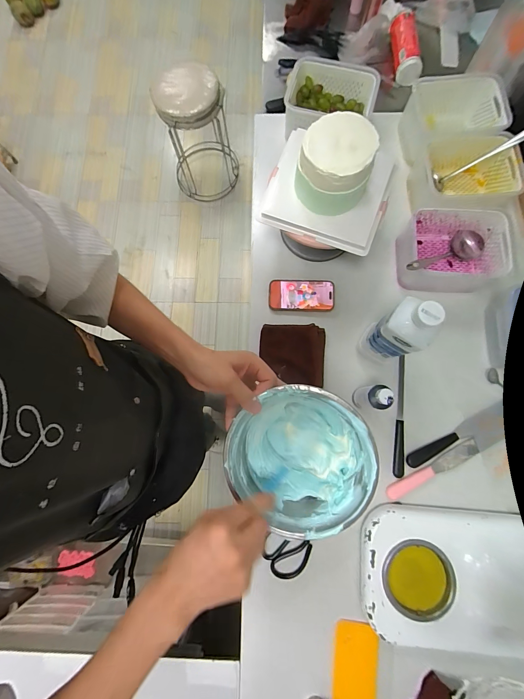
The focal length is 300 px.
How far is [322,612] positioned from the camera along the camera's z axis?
1.936 feet

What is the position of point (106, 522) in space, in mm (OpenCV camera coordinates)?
(-210, 233, 400)

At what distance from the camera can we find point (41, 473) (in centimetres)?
24.9

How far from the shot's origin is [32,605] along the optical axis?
102.8 cm

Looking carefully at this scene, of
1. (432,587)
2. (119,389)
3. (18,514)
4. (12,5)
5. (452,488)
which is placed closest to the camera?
(18,514)

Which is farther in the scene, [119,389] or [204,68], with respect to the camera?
[204,68]

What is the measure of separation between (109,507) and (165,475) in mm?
110

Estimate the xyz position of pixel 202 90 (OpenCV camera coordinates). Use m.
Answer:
(-0.239, -1.042, 1.170)

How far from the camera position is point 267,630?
23.26 inches

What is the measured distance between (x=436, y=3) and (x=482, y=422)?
1084 mm

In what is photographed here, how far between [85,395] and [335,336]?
52.1cm

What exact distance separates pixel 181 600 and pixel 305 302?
0.556 m

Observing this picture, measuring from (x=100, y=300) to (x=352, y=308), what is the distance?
496 millimetres

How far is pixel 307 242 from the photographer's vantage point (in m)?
0.585

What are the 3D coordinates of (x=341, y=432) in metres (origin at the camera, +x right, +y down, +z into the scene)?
(0.113, 0.117, 0.420)

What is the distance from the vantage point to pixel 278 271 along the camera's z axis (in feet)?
2.304

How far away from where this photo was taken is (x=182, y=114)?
1.167 m

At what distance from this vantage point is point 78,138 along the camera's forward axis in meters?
1.697

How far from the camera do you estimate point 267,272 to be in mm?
704

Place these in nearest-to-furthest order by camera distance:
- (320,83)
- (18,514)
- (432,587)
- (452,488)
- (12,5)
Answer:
(18,514) < (432,587) < (452,488) < (320,83) < (12,5)

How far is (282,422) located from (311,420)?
0.043m

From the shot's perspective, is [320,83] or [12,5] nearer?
[320,83]

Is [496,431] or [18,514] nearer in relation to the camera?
[18,514]
